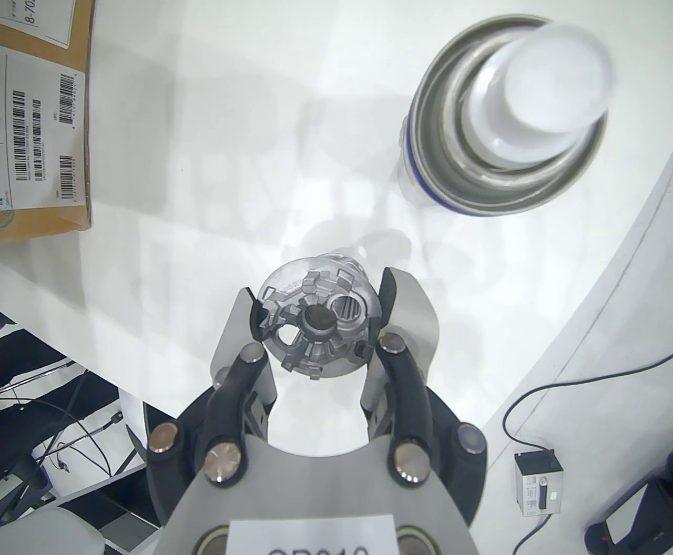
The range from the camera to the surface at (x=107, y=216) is 0.210 m.
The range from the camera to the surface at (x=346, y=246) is 0.167 m.
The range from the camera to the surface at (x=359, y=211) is 0.158 m.
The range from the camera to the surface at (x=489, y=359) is 0.165 m.
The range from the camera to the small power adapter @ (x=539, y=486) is 0.706 m.
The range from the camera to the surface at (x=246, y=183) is 0.170 m.
